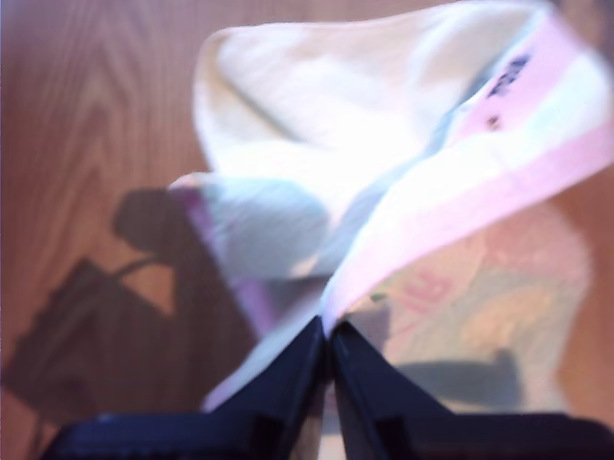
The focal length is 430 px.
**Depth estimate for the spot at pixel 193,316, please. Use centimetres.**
20.8 centimetres

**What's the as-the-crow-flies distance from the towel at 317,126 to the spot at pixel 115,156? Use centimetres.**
10.5 centimetres

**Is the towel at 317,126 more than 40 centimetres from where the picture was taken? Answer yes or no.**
no

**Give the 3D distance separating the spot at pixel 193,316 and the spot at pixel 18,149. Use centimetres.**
13.0 centimetres

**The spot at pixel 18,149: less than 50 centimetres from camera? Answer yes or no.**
yes

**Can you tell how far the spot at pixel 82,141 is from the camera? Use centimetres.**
22.6 centimetres

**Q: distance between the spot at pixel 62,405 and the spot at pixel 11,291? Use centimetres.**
6.2 centimetres

